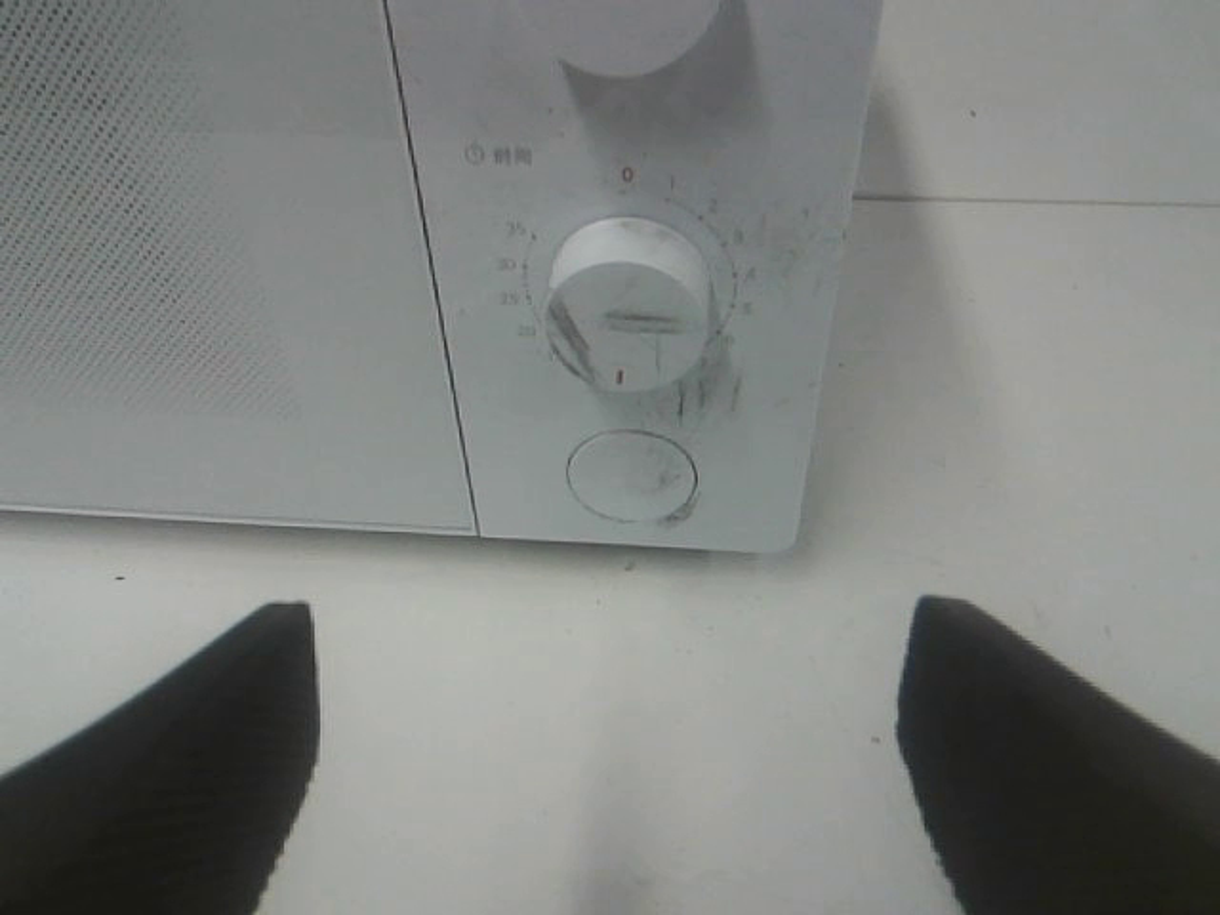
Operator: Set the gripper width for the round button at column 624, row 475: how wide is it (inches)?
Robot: 1.4 inches
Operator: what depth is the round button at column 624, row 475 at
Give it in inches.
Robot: 10.3 inches
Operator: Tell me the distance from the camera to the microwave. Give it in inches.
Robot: 8.7 inches
